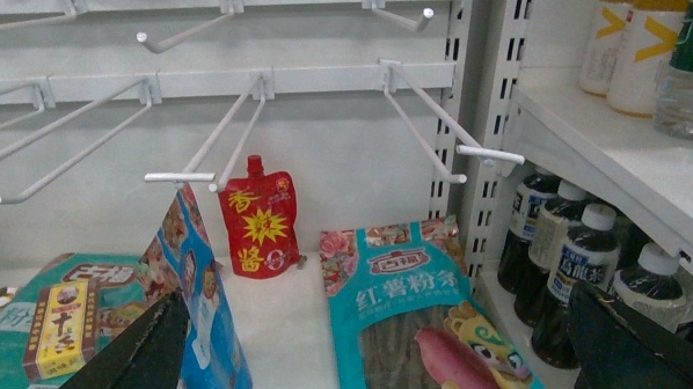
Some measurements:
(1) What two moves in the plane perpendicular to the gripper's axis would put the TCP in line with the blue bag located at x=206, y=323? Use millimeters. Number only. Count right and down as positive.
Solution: (-115, 222)
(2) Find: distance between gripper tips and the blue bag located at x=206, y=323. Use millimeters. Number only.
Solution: 334
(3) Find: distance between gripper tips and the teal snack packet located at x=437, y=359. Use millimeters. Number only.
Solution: 384
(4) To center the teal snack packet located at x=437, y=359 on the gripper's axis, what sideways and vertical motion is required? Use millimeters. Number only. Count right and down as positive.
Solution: (95, 286)
